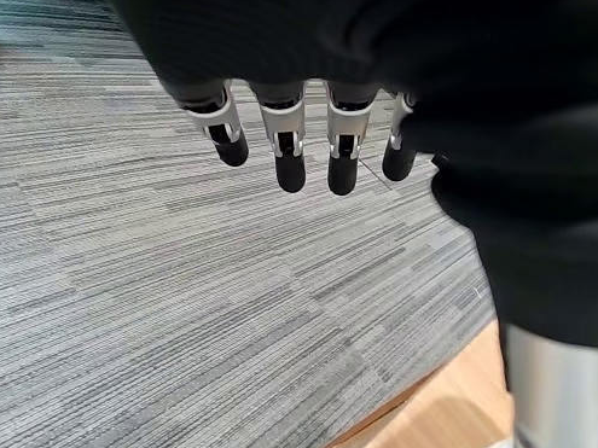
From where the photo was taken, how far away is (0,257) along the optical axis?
2.376ft

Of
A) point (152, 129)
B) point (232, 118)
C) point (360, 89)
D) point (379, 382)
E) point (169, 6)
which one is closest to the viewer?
point (169, 6)

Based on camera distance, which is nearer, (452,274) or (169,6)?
(169,6)

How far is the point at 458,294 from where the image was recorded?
1019 millimetres

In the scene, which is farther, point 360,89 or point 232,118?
point 232,118

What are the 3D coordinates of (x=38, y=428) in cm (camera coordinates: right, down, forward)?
(-38.3, 30.1, 58.1)

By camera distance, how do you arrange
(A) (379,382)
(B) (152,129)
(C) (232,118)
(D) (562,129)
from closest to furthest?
(D) (562,129)
(C) (232,118)
(A) (379,382)
(B) (152,129)

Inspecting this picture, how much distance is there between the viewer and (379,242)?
104.7 cm

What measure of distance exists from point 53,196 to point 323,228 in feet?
1.99

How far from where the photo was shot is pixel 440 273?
104.9 cm

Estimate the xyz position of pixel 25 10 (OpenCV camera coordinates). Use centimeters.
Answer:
(-81.9, -64.5, 120.8)

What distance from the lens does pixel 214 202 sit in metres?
0.95

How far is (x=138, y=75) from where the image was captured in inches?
46.37

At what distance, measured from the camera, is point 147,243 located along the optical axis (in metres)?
0.82

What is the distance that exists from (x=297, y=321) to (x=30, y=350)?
1.519 feet

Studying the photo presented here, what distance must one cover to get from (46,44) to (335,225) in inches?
38.07

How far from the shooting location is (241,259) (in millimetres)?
869

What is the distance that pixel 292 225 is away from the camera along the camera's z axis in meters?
0.98

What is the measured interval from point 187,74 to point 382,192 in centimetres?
114.4

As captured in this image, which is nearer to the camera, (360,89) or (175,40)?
(175,40)

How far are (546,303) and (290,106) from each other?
0.10 meters

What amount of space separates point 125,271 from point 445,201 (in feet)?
2.61

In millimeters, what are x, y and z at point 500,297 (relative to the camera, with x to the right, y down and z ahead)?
(38, 14, 69)
